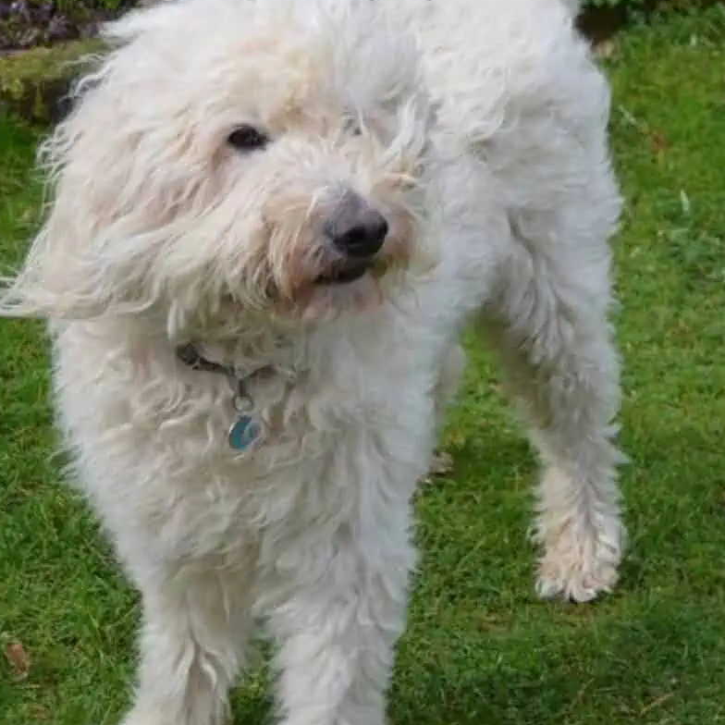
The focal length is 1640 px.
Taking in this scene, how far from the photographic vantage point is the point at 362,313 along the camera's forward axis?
2.61 metres

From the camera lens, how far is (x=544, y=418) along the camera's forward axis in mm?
3990

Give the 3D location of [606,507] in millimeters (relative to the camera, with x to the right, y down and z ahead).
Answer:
(599, 356, 4068)

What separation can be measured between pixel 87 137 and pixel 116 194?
0.42ft

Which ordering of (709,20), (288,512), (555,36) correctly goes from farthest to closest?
(709,20), (555,36), (288,512)

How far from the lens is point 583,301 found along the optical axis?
374cm

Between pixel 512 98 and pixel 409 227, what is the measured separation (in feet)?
3.08

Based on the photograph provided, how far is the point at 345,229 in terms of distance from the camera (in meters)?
2.40

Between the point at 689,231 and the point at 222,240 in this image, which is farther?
the point at 689,231

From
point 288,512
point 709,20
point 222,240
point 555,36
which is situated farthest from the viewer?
point 709,20

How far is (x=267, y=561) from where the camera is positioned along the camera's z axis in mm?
2959

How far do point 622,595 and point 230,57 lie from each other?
6.74 feet

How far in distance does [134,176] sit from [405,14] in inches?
39.9

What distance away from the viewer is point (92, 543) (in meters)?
4.03

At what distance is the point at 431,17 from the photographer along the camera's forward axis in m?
3.46

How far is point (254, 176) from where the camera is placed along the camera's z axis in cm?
243

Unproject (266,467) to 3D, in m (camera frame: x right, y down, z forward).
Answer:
(-0.16, 0.18, 2.83)

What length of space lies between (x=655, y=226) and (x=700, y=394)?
0.89m

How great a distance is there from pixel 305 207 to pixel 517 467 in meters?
2.16

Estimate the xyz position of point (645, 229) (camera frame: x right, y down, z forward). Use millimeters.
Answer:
(930, -436, 5414)

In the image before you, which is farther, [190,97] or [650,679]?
[650,679]

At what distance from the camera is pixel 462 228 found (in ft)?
10.5

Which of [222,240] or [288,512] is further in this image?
[288,512]
